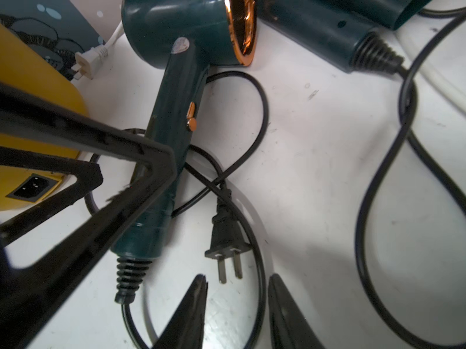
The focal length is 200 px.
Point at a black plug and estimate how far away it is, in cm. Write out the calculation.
Position in the image: (229, 245)
Endpoints: (211, 238), (250, 247)
Apparent size = sqrt((250 - 211)**2 + (247 - 238)**2) = 40 px
Real size ~ 2.6 cm
Distance = focal length * real size / apparent size = 200 * 2.6 / 40 = 13.0 cm
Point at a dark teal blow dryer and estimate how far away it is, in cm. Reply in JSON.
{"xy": [186, 35], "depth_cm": 16.1}
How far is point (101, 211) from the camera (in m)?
0.071
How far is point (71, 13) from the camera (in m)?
0.291
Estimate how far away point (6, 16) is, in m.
0.256
